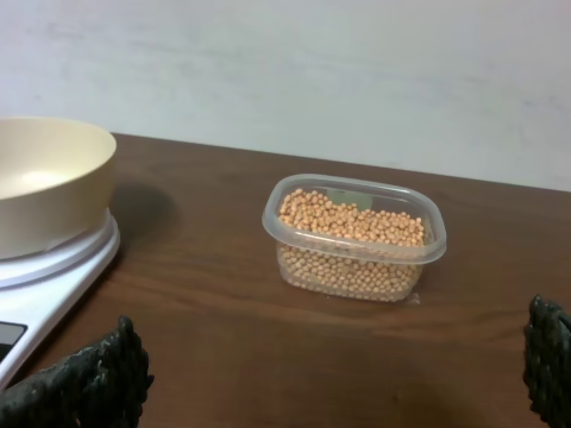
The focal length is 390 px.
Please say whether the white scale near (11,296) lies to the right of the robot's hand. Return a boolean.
False
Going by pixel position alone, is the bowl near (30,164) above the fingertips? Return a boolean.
True.
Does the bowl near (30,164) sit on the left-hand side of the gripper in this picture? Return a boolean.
True
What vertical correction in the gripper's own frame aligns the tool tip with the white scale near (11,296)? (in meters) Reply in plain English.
For the arm to point straight at the white scale near (11,296), its up/down shift in the gripper's frame is 0.102 meters down.
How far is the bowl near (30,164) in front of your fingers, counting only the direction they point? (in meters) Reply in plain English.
The approach-axis offset between the TCP and the bowl near (30,164) is 0.282 meters.
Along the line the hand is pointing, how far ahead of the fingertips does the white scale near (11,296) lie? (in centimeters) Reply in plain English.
Along where the gripper points, the separation between its tips and the white scale near (11,296) is 15.7 centimeters.
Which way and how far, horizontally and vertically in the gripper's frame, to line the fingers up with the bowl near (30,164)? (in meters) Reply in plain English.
To line the gripper up with the bowl near (30,164) in its own frame, it should move 0.286 meters left and 0.041 meters down.
